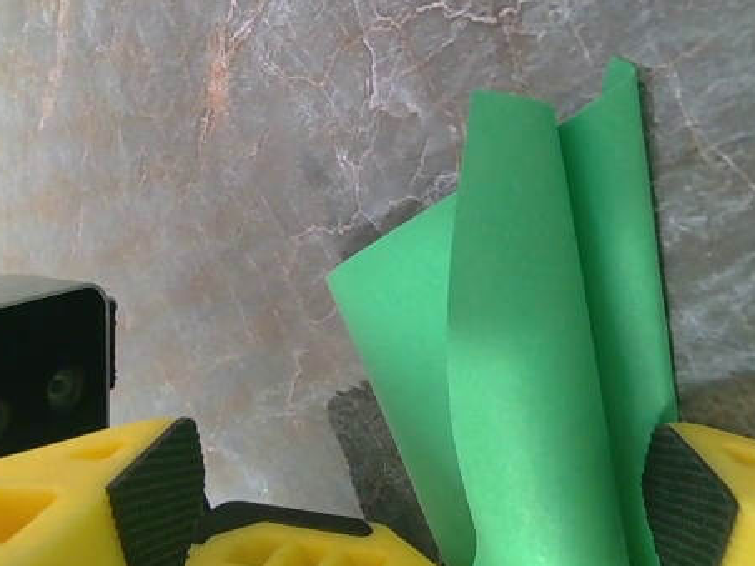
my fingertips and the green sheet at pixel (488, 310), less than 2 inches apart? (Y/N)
Y

